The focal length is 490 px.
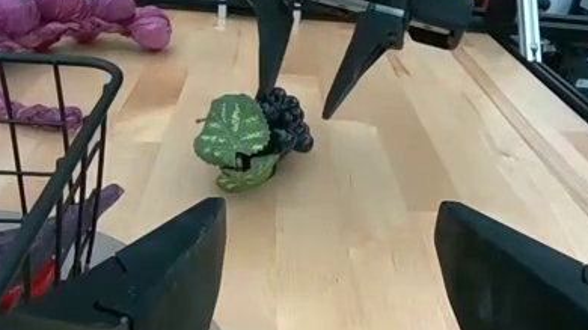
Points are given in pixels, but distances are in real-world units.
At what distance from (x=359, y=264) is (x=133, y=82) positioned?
0.313m

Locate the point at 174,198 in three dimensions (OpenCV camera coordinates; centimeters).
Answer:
(-8.5, 2.3, 34.8)

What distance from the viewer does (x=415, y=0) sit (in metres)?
0.310

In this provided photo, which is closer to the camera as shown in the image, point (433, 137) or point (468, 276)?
point (468, 276)

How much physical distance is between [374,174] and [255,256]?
0.447ft

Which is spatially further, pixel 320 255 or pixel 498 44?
pixel 498 44

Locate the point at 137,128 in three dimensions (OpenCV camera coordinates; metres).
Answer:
(-0.136, -0.032, 0.422)

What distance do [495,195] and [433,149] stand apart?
71 mm

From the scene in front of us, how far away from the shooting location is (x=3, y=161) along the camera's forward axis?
363 millimetres

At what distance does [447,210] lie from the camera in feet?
0.331

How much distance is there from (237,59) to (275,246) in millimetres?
313

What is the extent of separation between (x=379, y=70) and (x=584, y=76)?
0.443m

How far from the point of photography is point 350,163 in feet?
1.335

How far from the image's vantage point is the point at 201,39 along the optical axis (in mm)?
611

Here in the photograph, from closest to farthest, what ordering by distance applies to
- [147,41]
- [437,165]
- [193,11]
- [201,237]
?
1. [201,237]
2. [437,165]
3. [147,41]
4. [193,11]

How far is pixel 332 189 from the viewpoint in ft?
1.227

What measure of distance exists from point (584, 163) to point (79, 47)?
551mm

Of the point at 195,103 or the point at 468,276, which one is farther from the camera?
the point at 195,103

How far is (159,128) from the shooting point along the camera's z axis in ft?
1.397

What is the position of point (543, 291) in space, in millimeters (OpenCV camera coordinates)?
(35, 18, 69)

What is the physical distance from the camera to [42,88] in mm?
466

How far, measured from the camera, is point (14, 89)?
0.458m

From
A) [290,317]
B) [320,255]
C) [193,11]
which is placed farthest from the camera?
[193,11]
